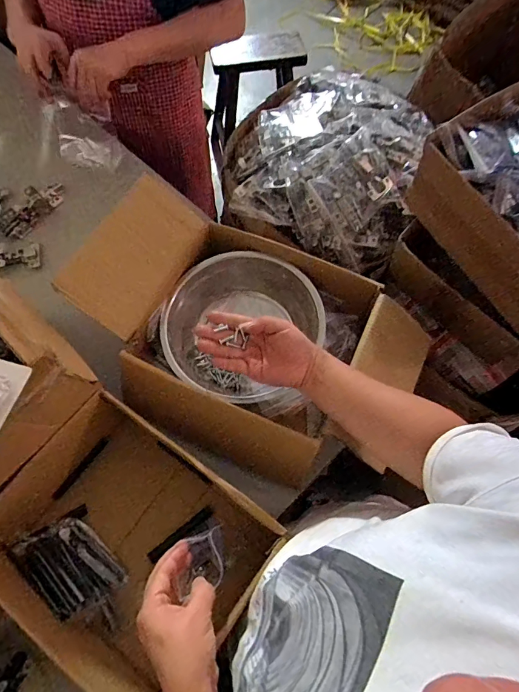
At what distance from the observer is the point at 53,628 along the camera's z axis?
1.575 feet

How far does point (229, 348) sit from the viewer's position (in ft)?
1.745

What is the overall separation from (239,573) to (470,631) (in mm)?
407

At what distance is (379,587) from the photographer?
11.27 inches

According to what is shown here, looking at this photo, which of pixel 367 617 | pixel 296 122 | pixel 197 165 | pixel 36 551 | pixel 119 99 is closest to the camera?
pixel 367 617

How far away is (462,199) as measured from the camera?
1.968 feet

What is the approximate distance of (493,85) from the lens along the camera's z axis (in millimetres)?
830

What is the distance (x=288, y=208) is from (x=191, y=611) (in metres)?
0.648

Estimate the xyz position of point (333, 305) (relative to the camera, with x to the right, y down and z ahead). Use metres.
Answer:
(0.125, -0.068, 0.694)

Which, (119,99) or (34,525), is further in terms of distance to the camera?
(119,99)

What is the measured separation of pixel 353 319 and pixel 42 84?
0.720 m

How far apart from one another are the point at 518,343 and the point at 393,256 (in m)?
0.250

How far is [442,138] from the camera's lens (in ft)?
1.954

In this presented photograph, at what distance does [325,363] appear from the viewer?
0.523 m

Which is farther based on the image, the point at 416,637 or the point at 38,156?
the point at 38,156

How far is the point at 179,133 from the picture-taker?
1054mm

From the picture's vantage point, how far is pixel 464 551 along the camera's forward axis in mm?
269

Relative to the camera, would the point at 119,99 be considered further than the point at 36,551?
Yes

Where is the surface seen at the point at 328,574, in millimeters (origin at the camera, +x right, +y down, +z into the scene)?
(54, 181, 324)

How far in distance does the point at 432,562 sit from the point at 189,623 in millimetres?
237

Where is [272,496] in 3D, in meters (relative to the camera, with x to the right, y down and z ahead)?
(0.020, 0.227, 0.620)

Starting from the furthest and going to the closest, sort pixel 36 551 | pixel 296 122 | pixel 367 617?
1. pixel 296 122
2. pixel 36 551
3. pixel 367 617

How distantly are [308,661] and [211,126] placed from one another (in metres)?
2.066
